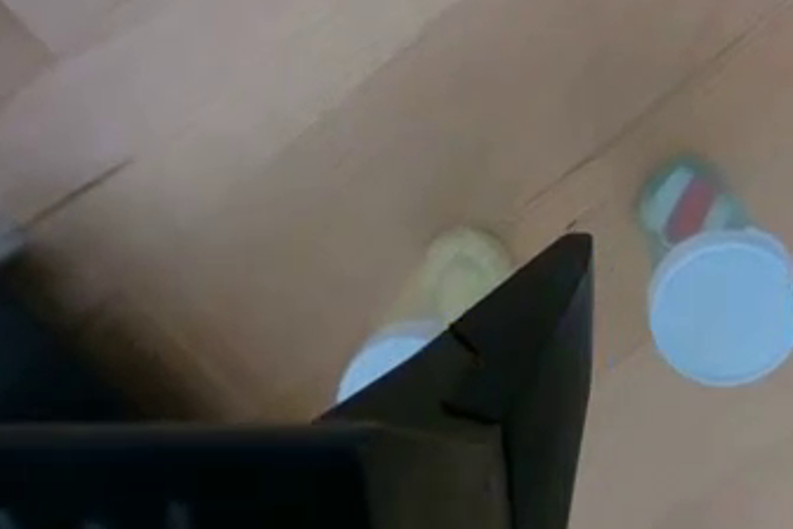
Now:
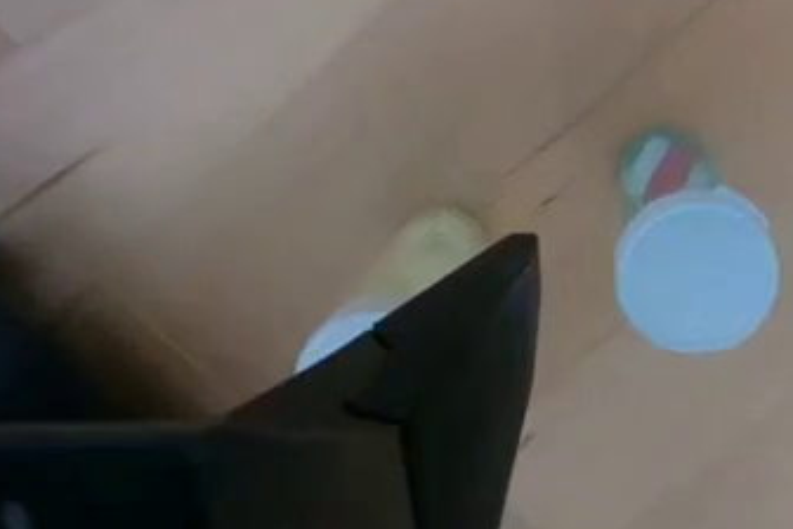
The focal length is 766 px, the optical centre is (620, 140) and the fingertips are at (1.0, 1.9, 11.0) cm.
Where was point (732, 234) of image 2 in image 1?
[759, 274]
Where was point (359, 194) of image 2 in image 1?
[388, 213]
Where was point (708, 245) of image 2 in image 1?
[734, 283]
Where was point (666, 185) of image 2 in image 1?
[689, 215]
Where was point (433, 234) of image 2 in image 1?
[460, 255]
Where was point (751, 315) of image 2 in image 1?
[774, 353]
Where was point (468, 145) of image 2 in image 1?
[497, 168]
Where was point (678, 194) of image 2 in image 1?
[707, 231]
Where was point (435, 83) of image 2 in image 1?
[467, 108]
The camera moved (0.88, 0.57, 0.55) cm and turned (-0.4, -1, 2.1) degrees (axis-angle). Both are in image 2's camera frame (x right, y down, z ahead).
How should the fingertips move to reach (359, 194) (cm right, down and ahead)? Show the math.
In image 1: (388, 213)
Lens distortion: small
With the camera's turn undone = (388, 213) rotated by (0.4, 1, -2.1) degrees = (405, 215)
Shift in x = 405 − 359 = 46 px
Pixels from centre = 405 − 620 = -215 px
Depth = (focal length × move right − pixels from centre × move ahead) ÷ shift = (766 × 0.88 − (-215) × 0.55) ÷ 46 = (674.08 − (-118.25)) ÷ 46 = 792.33 ÷ 46 = 17.2 cm
Right of the camera = (x − centre x) × depth ÷ focal length = (359 − 620) × 17.2 ÷ 766 = -5.9 cm
Down from the camera = (y − centre y) × depth ÷ focal length = (194 − 140) × 17.2 ÷ 766 = 1.2 cm
Offset = (right, down, depth) − fingertips = (-5.9, 1.2, 17.2) − (1.0, 1.9, 11.0) = (-6.9, -0.7, 6.2) cm
Would the fingertips close on that exact spot? no
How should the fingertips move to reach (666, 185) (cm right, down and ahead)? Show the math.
In image 1: (689, 215)
Lens distortion: small
With the camera's turn undone = (689, 215) rotated by (0.4, 1, -2.1) degrees = (705, 207)
Shift in x = 705 − 666 = 39 px
Pixels from centre = 705 − 620 = 85 px
Depth = (focal length × move right − pixels from centre × move ahead) ÷ shift = (766 × 0.88 − 85 × 0.55) ÷ 39 = (674.08 − 46.75) ÷ 39 = 627.33 ÷ 39 = 16.1 cm
Right of the camera = (x − centre x) × depth ÷ focal length = (666 − 620) × 16.1 ÷ 766 = 1.0 cm
Down from the camera = (y − centre y) × depth ÷ focal length = (185 − 140) × 16.1 ÷ 766 = 0.9 cm
Offset = (right, down, depth) − fingertips = (1.0, 0.9, 16.1) − (1.0, 1.9, 11.0) = (0.0, -1.0, 5.1) cm
Would the fingertips close on that exact spot? no
